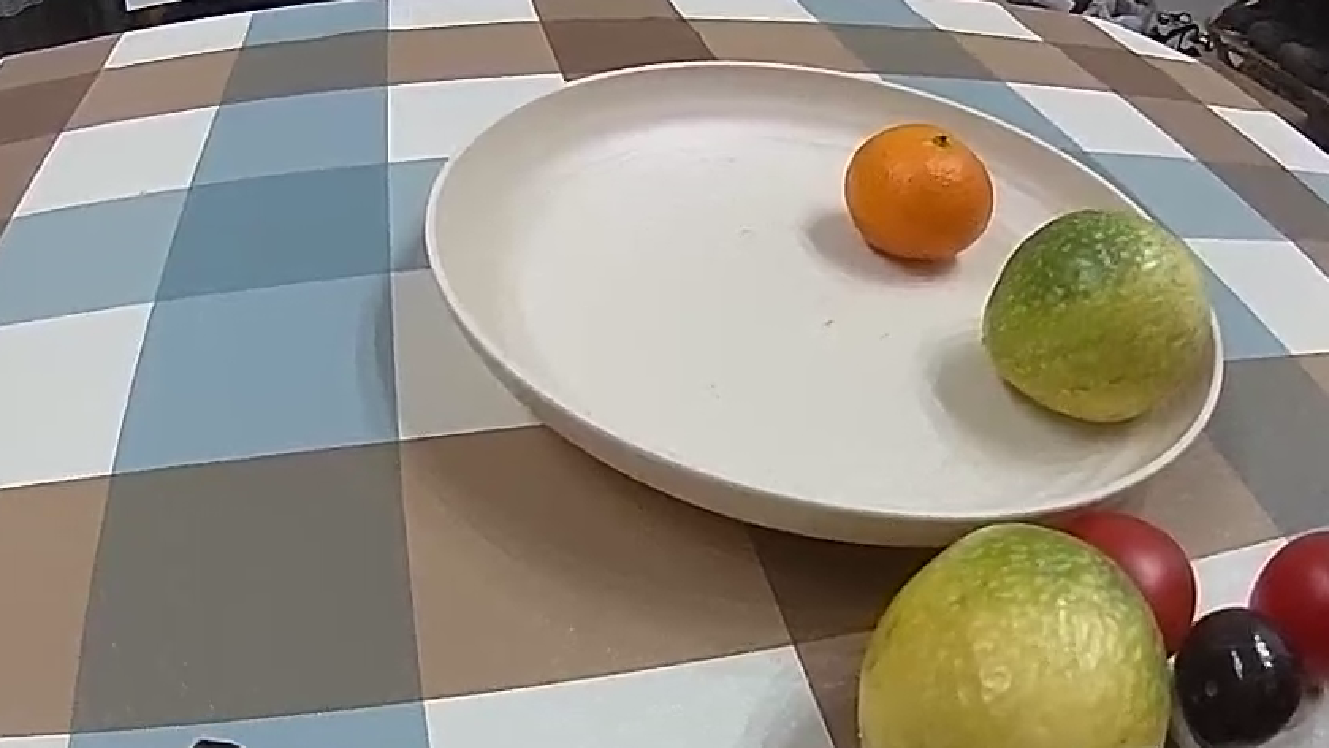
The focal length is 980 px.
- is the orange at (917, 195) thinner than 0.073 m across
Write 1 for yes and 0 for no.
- 1
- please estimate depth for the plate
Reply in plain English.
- Looks like 0.256 m.
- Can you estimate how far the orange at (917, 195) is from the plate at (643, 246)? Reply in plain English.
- Just about 0.074 m.
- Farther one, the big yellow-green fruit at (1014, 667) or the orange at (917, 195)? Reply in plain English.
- The farther one is the orange.
